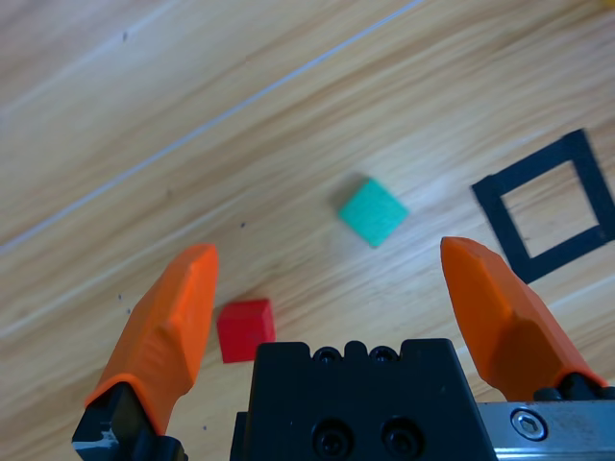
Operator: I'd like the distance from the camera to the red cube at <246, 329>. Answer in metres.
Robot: The camera is 0.310 metres from the red cube at <246, 329>.
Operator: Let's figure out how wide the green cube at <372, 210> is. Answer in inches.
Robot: Looks like 1.6 inches.
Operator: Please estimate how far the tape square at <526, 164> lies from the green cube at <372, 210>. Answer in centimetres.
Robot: Best guess: 14.5 centimetres.
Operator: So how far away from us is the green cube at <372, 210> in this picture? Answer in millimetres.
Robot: The depth is 289 millimetres.
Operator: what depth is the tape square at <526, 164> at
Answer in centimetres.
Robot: I'd say 31.8 centimetres.
